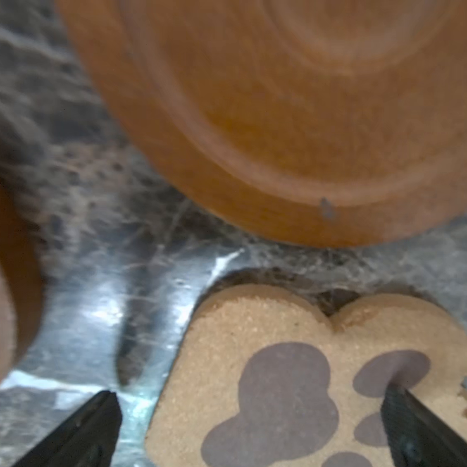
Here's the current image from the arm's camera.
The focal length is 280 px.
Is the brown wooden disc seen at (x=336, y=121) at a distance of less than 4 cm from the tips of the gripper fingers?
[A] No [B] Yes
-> A
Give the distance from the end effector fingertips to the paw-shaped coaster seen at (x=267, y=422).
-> 0.6 in.
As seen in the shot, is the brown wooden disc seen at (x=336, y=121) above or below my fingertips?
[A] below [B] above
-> B
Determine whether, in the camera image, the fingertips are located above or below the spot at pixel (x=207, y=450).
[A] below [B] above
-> B
